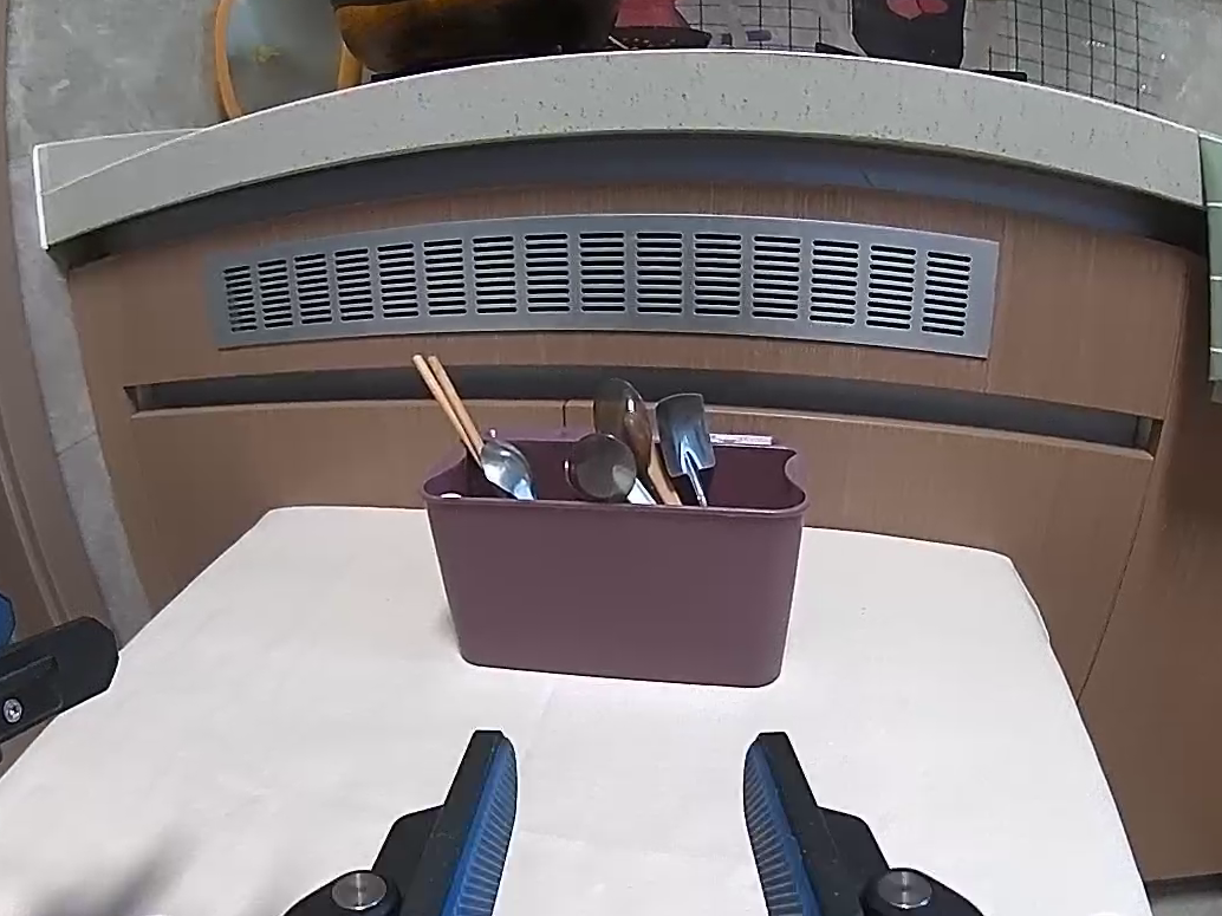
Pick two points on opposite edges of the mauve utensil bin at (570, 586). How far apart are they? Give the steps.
Physical size ≈ 17.6 cm
Edges: (435, 548), (795, 567)
Size in the image = sqrt((795 - 435)^2 + (567 - 548)^2) = 361 px
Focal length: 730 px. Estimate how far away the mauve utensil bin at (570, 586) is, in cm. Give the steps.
Distance = focal length * physical size / size in the image = 730 * 17.6 / 361 = 35.6 cm
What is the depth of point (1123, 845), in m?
0.256
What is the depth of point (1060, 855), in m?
0.259
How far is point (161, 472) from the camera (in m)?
0.594
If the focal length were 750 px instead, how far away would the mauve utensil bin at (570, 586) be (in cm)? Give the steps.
Distance = focal length * physical size / size in the image = 750 * 17.6 / 361 = 36.6 cm
